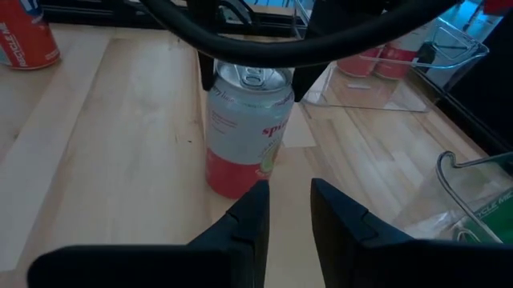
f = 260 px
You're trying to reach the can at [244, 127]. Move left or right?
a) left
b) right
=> a) left
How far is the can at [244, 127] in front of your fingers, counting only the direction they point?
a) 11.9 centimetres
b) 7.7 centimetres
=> b) 7.7 centimetres
